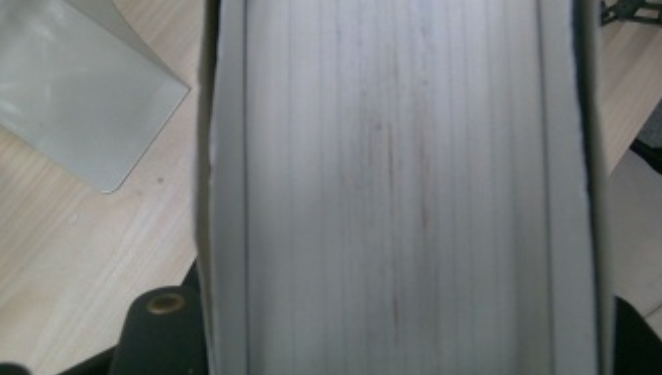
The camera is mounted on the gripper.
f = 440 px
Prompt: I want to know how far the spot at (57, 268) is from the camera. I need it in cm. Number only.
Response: 25.6

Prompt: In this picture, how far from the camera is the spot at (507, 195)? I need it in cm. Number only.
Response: 6.2

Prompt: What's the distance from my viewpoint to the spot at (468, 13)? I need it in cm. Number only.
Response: 6.4

